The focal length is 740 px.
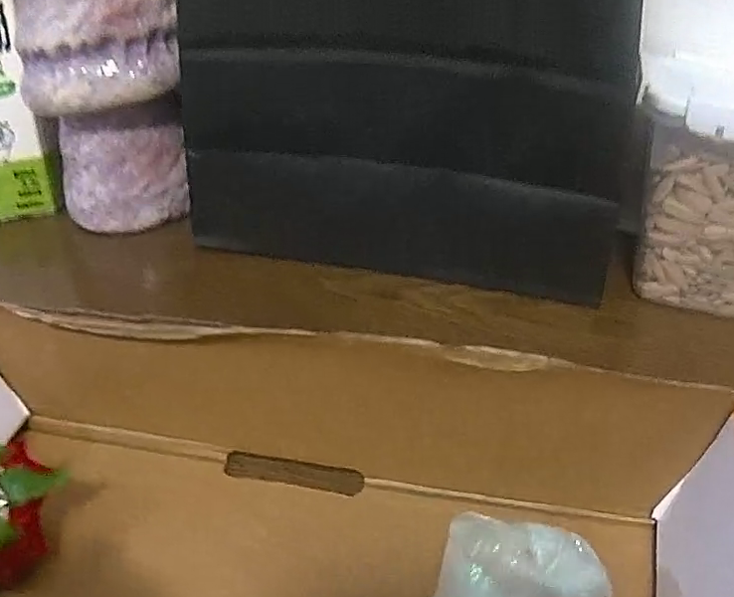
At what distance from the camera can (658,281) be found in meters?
0.39

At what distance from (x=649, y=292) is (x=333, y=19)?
0.23 meters

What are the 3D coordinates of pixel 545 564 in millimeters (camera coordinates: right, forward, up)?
(47, 182, -69)

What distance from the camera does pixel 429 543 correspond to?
0.859 feet

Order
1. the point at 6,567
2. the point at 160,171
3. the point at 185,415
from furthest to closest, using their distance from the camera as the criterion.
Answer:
the point at 160,171 > the point at 185,415 > the point at 6,567

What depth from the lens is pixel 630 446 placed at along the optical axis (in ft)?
0.81

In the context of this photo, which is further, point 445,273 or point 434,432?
point 445,273

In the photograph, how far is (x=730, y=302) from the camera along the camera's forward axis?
0.38 meters

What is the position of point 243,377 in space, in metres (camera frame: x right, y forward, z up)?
(-0.047, 0.280, -0.029)

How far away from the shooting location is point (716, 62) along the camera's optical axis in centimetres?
41.3

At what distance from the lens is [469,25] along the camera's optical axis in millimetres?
355

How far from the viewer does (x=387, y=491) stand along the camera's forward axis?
0.28 metres

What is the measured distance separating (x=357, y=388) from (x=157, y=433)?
10.1cm

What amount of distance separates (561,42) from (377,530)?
243 mm

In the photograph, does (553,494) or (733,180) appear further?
(733,180)

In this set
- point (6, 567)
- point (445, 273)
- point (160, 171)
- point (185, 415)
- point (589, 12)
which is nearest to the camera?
point (6, 567)

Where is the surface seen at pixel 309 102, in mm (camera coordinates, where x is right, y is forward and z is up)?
(-33, 406, 111)

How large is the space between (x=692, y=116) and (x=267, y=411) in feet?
0.80

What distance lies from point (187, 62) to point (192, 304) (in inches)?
5.72

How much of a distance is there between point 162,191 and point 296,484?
0.917 feet

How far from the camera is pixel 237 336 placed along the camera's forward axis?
26.9 centimetres

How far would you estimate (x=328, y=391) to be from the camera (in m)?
0.27
